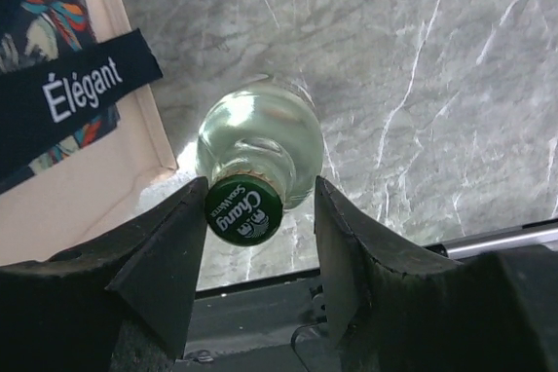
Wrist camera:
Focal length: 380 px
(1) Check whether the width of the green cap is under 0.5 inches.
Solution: No
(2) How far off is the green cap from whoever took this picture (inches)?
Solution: Around 5.1 inches.
